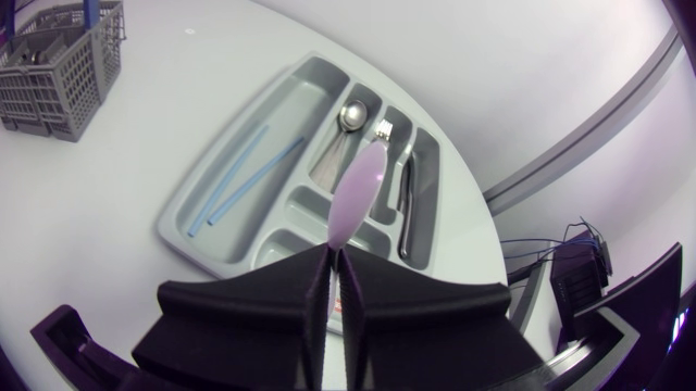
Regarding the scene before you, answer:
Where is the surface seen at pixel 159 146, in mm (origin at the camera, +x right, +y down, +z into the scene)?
(-206, -43, 229)

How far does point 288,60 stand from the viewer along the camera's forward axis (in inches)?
16.71

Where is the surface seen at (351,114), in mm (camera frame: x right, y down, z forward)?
(22, -111, 389)

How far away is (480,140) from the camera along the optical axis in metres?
0.69

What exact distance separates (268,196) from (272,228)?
66mm

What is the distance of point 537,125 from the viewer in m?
0.57

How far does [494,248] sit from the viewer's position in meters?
0.46

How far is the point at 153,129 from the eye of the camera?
233 millimetres

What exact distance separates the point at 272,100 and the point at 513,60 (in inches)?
23.94

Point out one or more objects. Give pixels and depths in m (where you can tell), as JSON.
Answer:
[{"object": "pale spoon", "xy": [358, 190]}, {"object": "metal spoon", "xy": [350, 114], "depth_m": 0.388}, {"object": "fork", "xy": [381, 133], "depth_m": 0.389}]

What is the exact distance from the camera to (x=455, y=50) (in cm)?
51.4

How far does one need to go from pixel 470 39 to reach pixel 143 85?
684 millimetres

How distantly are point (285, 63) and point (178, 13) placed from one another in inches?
11.29

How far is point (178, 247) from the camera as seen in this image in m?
0.17

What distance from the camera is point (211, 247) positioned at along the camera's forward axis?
0.21 metres

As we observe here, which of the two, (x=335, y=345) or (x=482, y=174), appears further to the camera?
(x=482, y=174)

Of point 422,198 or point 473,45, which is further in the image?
point 473,45
